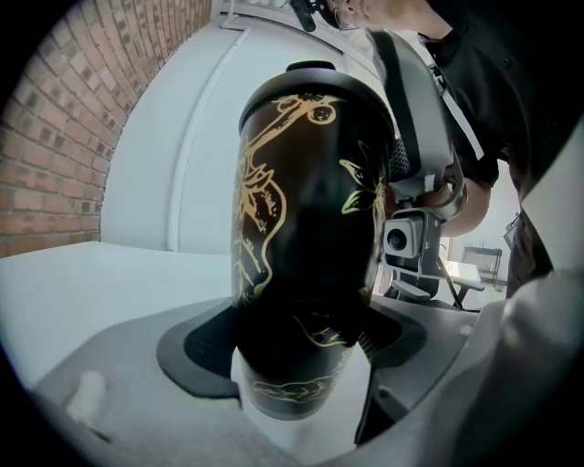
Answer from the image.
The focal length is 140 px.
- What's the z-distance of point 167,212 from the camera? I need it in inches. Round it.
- 16 inches
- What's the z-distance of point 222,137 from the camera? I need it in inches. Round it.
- 19 inches
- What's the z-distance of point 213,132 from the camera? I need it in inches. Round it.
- 18 inches
